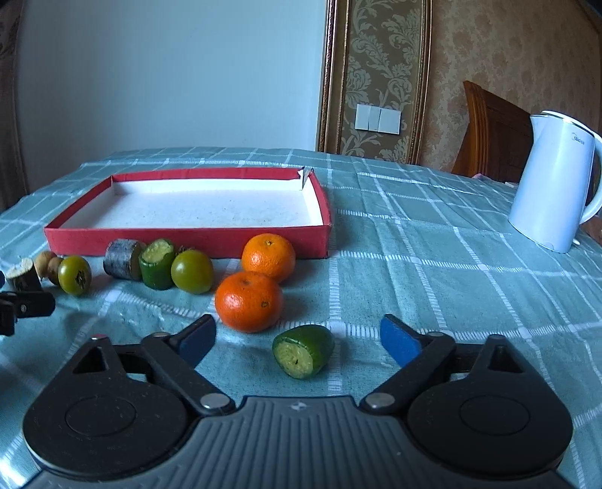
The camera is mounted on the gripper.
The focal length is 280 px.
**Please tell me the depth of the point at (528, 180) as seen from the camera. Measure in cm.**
around 35.9 cm

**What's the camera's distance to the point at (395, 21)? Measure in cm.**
around 69.1 cm

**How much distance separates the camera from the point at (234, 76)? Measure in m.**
around 0.786 m

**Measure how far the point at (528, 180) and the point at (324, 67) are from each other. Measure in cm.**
around 67.9 cm

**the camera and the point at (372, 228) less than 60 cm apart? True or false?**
true

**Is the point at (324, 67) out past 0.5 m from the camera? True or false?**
true

